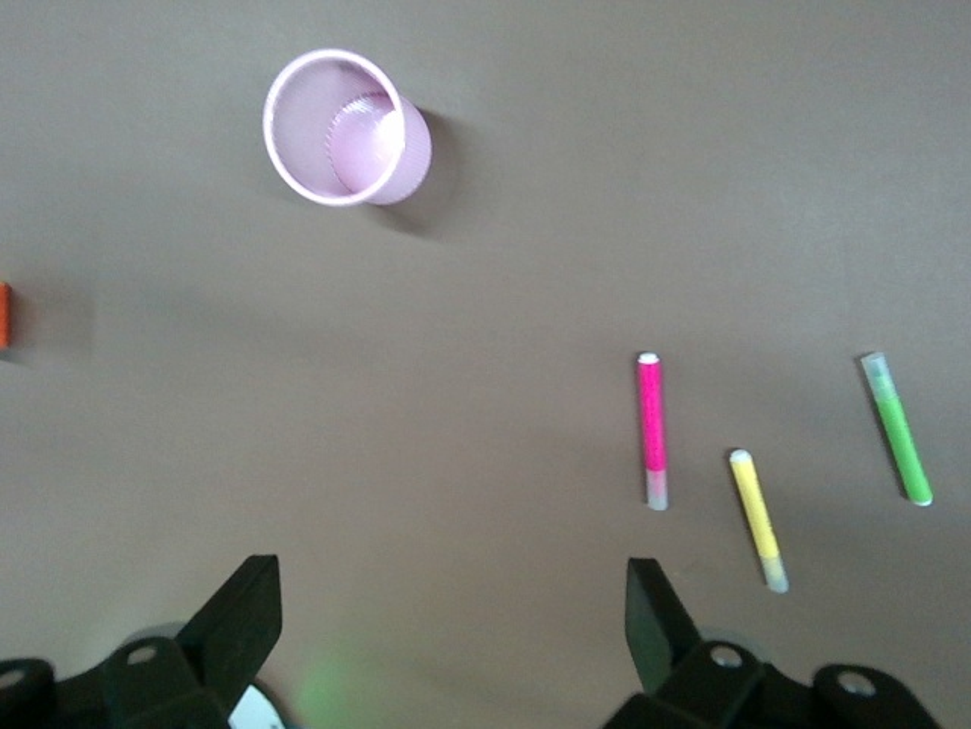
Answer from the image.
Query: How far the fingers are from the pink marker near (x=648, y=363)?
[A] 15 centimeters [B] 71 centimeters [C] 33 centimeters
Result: C
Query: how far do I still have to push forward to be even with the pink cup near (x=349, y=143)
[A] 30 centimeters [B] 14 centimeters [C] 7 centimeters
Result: A
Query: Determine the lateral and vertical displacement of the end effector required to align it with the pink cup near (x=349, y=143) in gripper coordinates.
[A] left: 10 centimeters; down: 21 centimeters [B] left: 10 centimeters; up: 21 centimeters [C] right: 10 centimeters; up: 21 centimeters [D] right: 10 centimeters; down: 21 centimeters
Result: B
